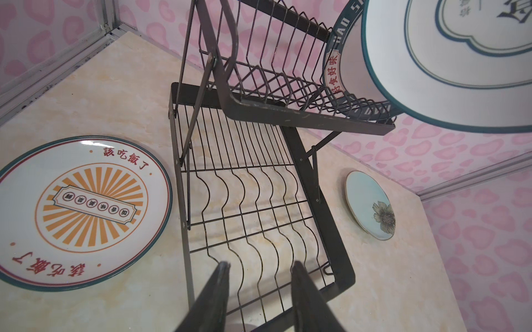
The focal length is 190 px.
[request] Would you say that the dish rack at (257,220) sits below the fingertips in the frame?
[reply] no
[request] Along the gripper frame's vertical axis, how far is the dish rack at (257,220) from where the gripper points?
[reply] down by 17.2 cm
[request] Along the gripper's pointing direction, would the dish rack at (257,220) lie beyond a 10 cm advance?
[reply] yes
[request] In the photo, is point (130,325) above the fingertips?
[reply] no
